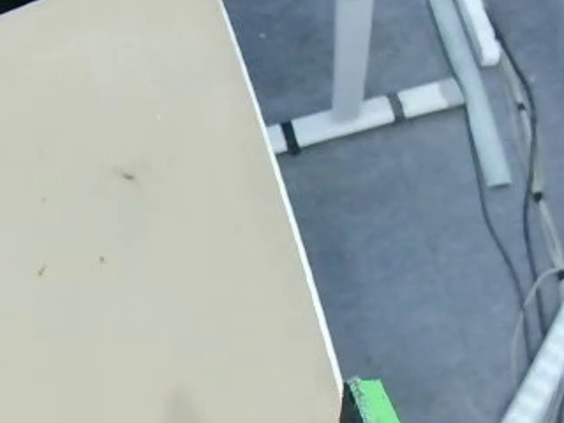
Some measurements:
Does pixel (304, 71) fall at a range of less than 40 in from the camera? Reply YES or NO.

NO

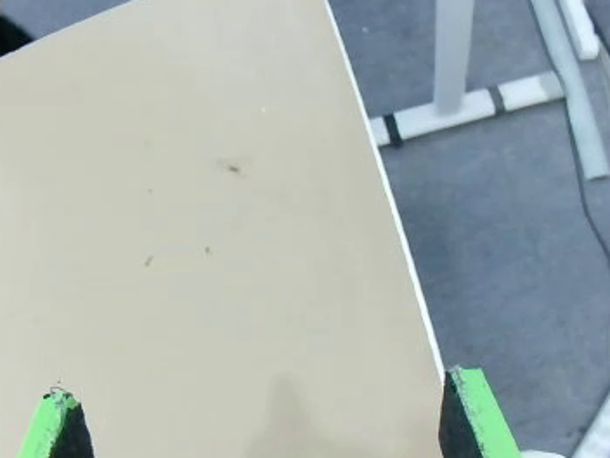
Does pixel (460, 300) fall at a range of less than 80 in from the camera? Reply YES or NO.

YES

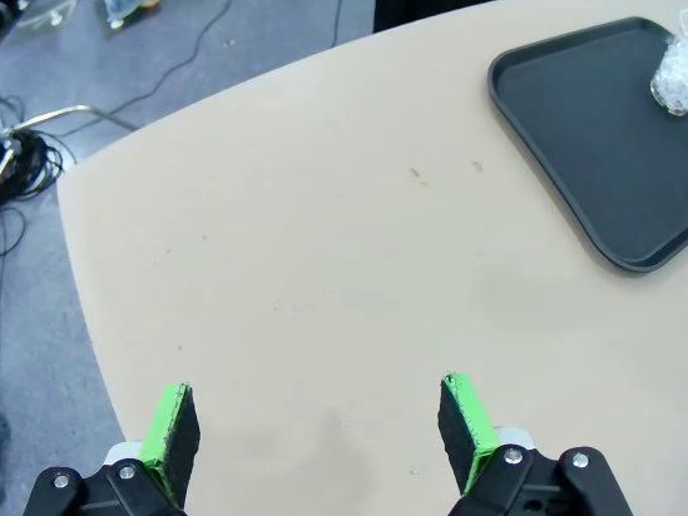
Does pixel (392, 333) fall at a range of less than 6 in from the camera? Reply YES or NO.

NO

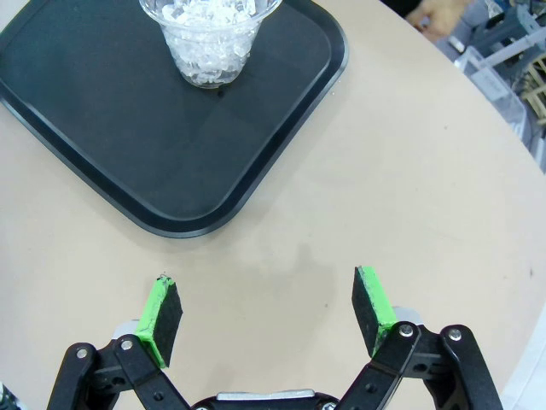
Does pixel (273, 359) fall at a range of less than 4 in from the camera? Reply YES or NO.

NO

